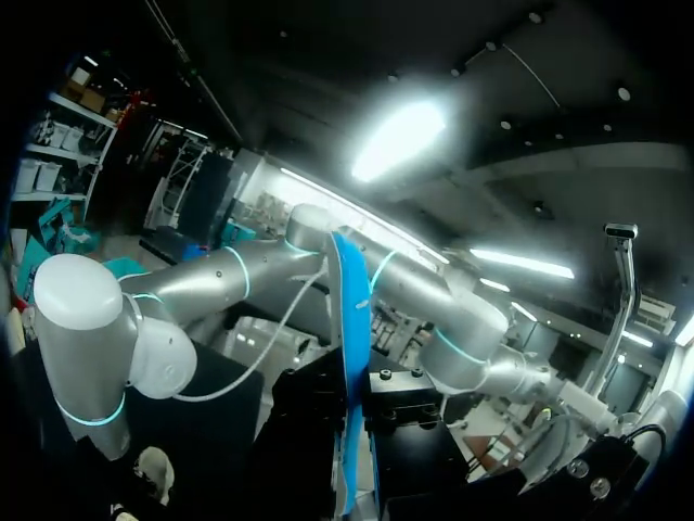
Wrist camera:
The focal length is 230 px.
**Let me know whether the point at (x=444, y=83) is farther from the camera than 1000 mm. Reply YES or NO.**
YES.

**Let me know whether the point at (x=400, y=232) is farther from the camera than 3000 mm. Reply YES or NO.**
YES.

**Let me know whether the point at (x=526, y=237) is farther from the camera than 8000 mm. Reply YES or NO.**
NO.

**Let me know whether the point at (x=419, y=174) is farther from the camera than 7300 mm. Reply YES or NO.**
NO.

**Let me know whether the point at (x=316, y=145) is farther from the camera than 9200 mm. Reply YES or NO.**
NO.

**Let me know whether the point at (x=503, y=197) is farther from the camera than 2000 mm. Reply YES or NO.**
YES.

